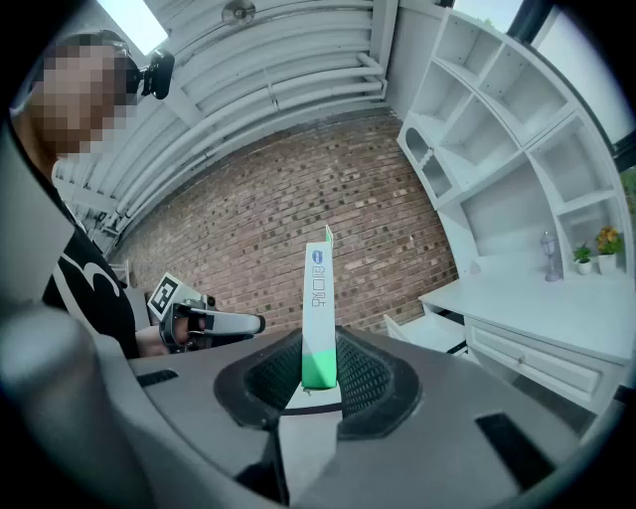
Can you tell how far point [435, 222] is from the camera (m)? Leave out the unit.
0.987
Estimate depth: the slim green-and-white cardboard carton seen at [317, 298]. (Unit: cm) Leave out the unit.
11.1
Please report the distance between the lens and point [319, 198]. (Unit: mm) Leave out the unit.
1103
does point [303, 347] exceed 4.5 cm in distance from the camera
yes
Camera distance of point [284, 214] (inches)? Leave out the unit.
44.0
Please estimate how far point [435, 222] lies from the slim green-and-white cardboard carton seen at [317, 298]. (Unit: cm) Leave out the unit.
129.2
